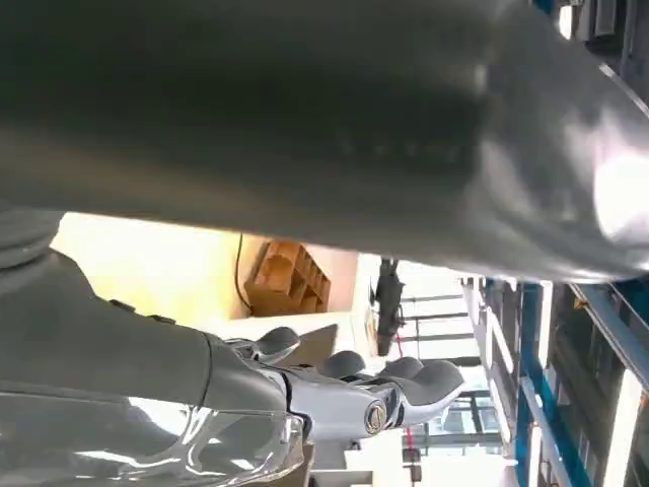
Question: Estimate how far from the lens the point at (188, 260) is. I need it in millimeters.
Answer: 698

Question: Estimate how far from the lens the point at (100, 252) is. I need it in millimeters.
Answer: 492

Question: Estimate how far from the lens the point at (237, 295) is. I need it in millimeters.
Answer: 911

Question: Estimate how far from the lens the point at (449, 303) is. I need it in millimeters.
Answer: 4860

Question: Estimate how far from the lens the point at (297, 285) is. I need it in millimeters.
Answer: 1019

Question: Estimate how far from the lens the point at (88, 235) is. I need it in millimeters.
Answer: 473

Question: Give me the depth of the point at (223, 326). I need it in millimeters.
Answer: 834

